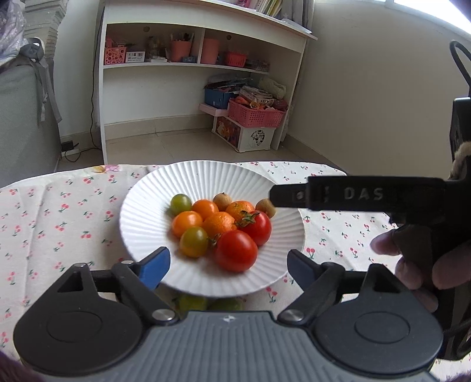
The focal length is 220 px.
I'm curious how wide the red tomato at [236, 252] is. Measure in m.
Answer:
0.039 m
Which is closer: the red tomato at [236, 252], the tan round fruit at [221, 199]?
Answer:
the red tomato
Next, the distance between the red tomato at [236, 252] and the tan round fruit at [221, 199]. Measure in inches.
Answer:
3.8 in
